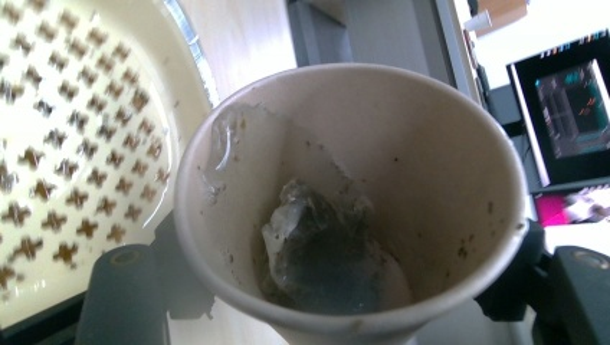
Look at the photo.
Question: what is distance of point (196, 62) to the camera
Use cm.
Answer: 15.6 centimeters

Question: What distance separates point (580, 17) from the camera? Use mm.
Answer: 1766 millimeters

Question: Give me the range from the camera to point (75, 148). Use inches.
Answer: 5.0 inches

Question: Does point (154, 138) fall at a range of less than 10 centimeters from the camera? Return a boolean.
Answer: false

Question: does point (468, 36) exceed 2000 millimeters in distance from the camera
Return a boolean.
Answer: false

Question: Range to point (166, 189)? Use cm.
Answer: 15.4 centimeters

